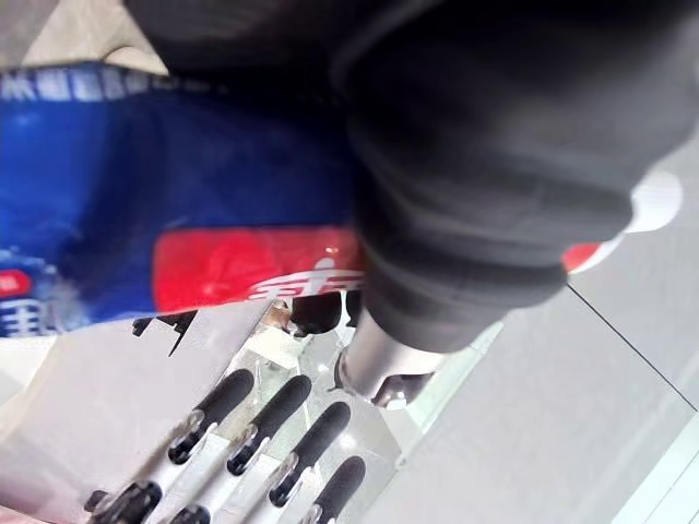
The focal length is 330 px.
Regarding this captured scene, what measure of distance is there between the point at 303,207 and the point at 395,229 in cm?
2.3

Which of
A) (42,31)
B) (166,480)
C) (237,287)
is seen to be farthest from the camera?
(42,31)

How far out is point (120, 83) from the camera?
0.06 metres

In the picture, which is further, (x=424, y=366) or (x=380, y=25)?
(x=424, y=366)

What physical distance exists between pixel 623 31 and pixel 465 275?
0.139 feet

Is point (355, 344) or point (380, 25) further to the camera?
point (355, 344)

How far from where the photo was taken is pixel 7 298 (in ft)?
0.21

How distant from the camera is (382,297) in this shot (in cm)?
7.5

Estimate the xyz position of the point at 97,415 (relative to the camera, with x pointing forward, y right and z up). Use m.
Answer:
(0.684, -0.541, -0.292)

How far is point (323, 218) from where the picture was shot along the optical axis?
0.08m

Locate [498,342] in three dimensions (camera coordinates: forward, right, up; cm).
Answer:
(78.9, 32.8, -16.3)

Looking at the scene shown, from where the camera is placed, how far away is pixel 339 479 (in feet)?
0.59

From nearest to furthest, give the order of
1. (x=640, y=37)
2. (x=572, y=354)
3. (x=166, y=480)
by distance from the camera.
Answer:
1. (x=640, y=37)
2. (x=166, y=480)
3. (x=572, y=354)

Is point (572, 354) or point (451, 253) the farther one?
point (572, 354)

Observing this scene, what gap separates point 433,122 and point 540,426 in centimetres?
103.8

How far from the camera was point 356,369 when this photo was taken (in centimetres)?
9.9

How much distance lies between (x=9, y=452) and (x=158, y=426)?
0.28 m

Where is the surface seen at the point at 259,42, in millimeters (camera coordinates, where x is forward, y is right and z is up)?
(67, -20, 47)

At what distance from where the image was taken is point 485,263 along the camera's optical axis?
64mm

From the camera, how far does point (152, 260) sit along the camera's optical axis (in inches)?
2.61

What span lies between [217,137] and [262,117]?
0.01 meters

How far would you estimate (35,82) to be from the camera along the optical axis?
56mm

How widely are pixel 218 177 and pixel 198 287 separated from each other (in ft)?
0.08
